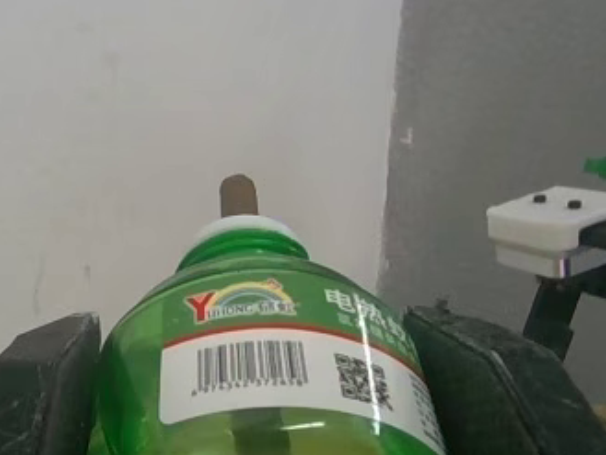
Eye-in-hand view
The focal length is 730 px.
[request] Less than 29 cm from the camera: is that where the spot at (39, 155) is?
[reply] Yes
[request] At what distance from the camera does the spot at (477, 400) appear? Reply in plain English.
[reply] In this image, the depth of the spot at (477, 400) is roughly 7.8 cm.
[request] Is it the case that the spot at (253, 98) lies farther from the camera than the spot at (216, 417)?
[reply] Yes
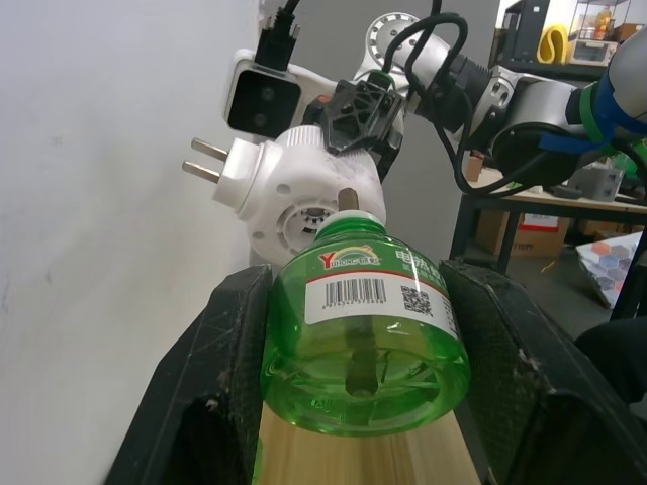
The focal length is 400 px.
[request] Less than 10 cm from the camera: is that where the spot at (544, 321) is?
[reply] Yes
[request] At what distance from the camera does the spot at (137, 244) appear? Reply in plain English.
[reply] In this image, the depth of the spot at (137, 244) is roughly 32.1 cm.
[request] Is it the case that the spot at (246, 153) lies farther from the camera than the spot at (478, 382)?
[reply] Yes
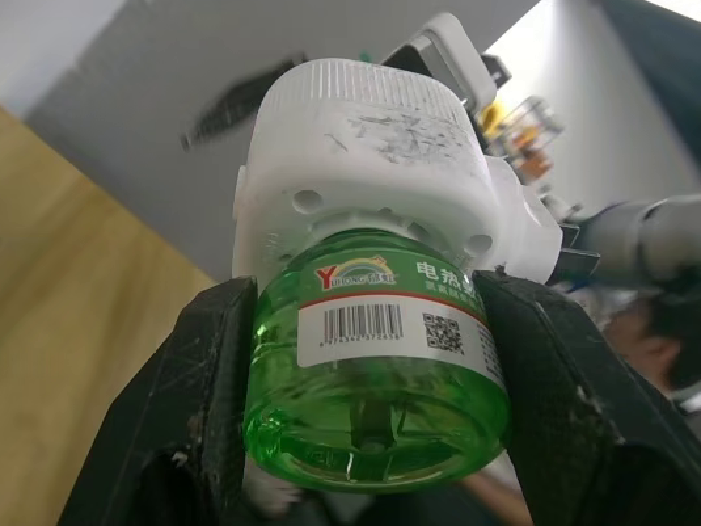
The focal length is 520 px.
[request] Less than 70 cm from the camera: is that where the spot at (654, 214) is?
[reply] Yes
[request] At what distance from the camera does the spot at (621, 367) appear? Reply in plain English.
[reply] In this image, the depth of the spot at (621, 367) is roughly 6.6 cm.
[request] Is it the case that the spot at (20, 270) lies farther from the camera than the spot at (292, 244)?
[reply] Yes
